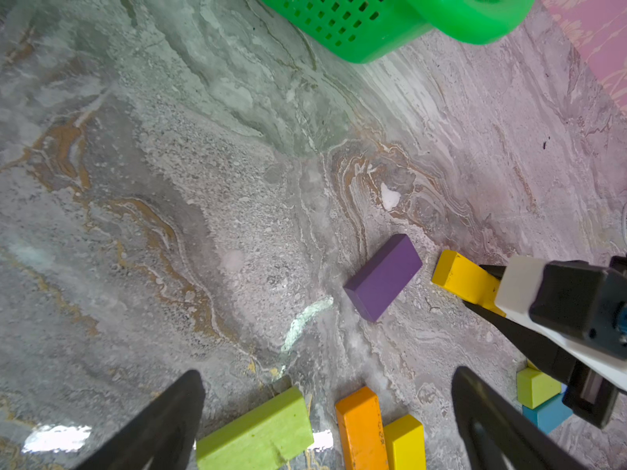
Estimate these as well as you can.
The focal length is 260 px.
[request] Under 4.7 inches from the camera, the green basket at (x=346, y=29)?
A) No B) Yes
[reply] A) No
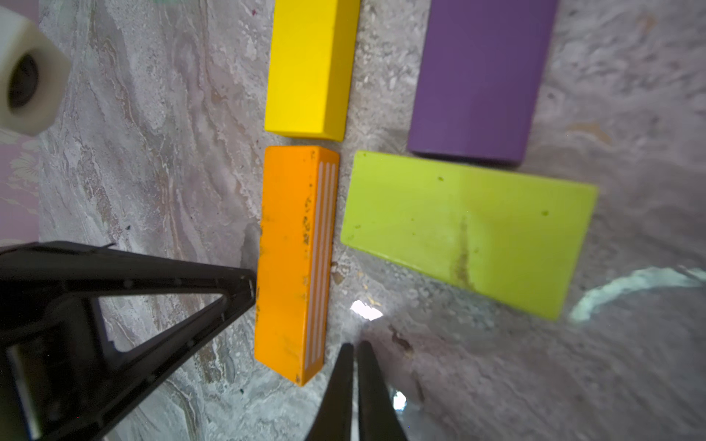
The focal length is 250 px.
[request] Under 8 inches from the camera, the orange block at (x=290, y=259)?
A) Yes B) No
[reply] A) Yes
